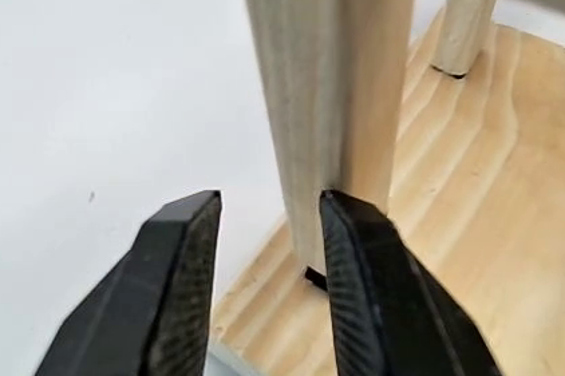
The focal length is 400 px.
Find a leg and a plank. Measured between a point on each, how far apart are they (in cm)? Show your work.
Leg: pixel (469, 8), depth ≈ 20.3 cm
Plank: pixel (540, 220), depth ≈ 16.3 cm
Gap across the image ≈ 10.0 cm
Depth gap = 20.3 - 16.3 = 4.0 cm
Straight-line distance = √(gap across the image² + depth gap²) = √(10.0² + 4.0²) = 10.8 cm
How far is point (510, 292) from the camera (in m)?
0.142
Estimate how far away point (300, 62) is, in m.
0.073
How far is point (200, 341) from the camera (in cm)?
7.5
